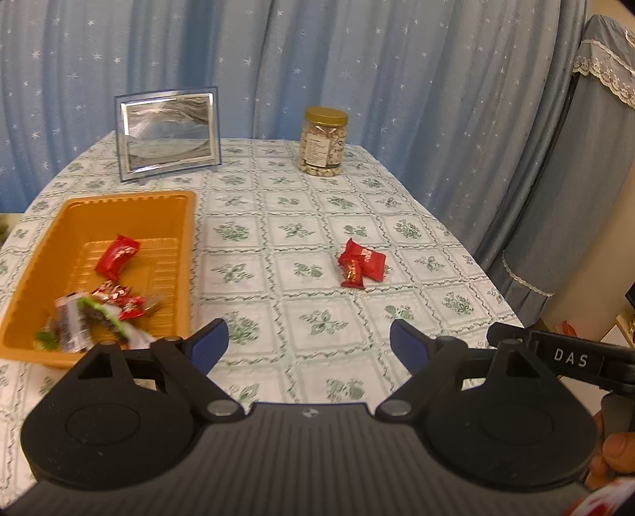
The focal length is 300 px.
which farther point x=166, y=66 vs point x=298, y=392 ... point x=166, y=66
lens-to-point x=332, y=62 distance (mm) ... 714
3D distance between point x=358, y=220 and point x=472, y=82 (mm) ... 787
